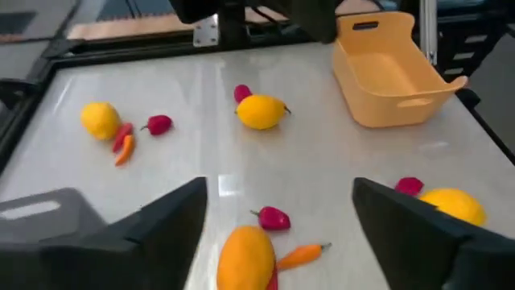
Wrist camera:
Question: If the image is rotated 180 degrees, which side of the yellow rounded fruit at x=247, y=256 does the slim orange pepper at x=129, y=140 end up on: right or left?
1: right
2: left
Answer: 1

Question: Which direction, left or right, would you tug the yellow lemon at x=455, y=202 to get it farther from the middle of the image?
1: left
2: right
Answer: 2

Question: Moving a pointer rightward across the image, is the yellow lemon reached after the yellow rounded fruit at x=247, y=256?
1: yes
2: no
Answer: 1

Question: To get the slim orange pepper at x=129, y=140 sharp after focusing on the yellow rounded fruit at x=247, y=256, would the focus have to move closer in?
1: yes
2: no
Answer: 2

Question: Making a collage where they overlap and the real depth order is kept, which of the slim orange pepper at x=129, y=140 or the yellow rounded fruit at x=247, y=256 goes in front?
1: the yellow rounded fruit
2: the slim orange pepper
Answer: 1

